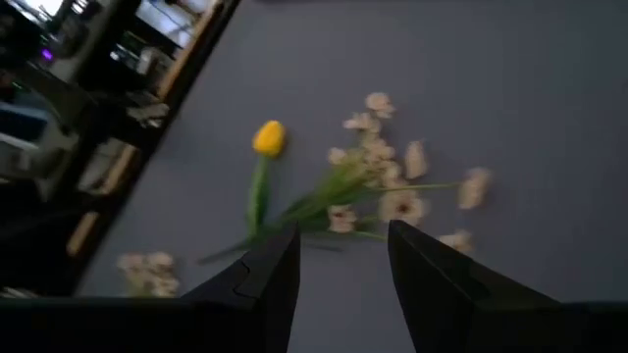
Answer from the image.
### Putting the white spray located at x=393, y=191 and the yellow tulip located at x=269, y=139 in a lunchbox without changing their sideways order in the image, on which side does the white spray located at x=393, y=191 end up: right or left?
right

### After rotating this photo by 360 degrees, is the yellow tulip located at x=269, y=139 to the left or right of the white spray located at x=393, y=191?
left

